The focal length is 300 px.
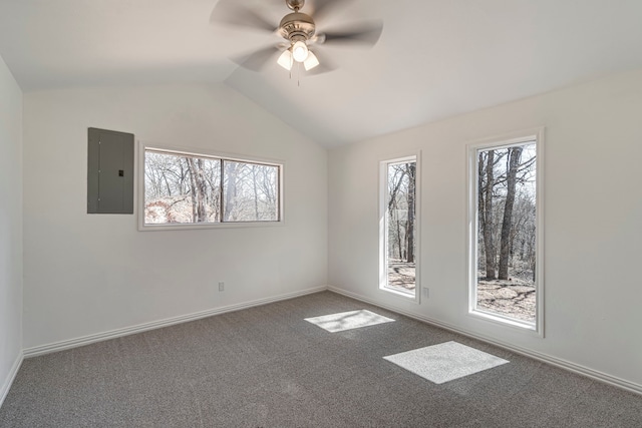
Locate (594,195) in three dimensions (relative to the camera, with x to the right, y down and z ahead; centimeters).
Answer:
(220, -15, 244)

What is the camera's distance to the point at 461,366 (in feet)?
8.54

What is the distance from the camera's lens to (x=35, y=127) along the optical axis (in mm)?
2799

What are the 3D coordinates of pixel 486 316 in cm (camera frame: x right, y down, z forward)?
(171, 106, 313)

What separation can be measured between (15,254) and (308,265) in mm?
3365

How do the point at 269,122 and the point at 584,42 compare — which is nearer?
the point at 584,42

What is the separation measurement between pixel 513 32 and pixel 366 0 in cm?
108

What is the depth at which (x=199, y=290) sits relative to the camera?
380 centimetres

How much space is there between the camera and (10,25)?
1809mm

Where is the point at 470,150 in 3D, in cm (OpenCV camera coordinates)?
(160, -68, 324)

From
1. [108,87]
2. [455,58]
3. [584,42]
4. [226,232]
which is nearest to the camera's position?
[584,42]

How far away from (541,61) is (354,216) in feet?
9.30

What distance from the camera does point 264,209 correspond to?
4477 mm

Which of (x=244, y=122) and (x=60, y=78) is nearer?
(x=60, y=78)

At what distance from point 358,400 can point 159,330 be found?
2440 millimetres

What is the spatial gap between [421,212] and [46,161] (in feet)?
12.9

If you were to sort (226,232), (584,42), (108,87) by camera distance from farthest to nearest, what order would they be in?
1. (226,232)
2. (108,87)
3. (584,42)

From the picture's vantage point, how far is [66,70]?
2547 mm

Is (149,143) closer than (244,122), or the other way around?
(149,143)

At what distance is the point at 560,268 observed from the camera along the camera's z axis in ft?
8.63

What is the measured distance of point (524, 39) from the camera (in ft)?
7.29

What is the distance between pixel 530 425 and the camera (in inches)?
74.7

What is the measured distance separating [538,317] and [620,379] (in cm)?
63
